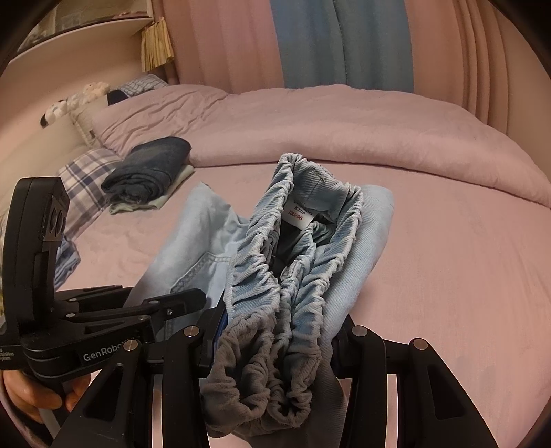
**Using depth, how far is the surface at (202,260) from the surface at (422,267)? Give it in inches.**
Approximately 9.0 inches.

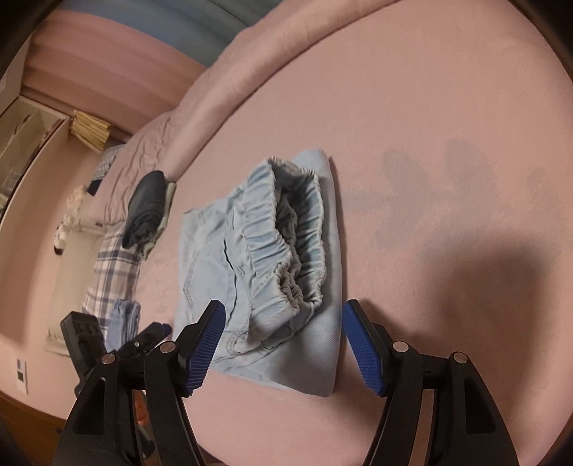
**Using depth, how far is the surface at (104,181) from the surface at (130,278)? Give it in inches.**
Approximately 19.7 inches.

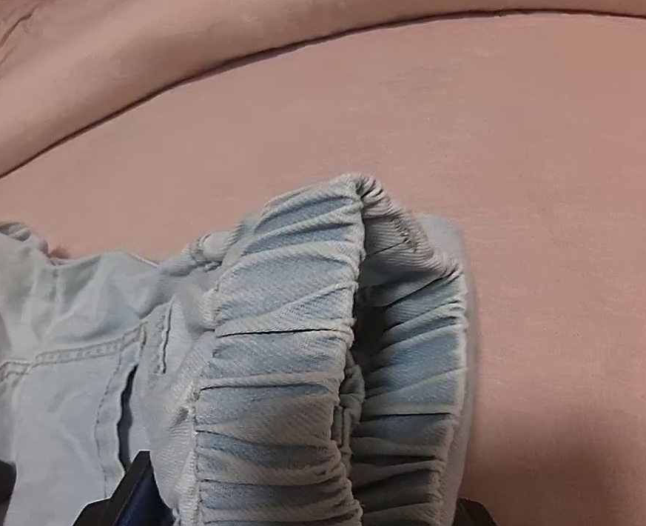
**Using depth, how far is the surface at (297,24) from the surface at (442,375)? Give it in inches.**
Approximately 9.7 inches.

